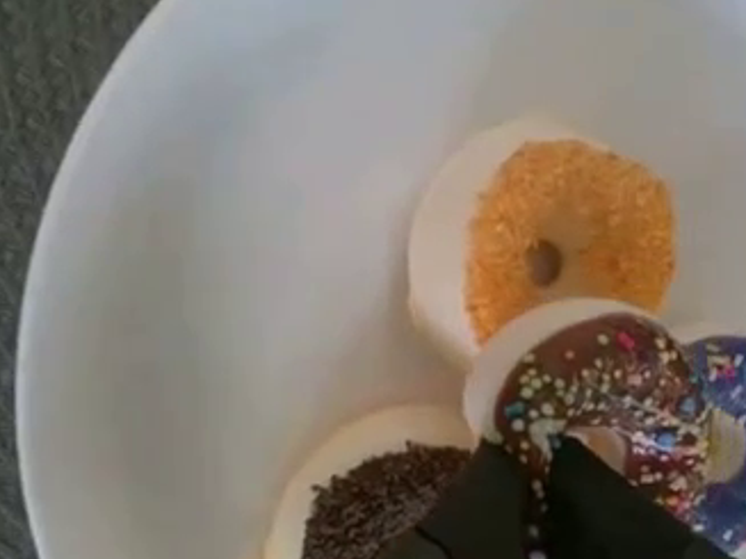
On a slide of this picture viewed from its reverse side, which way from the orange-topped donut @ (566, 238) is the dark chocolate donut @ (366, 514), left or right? right
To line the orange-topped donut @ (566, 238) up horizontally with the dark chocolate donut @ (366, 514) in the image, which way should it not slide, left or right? right
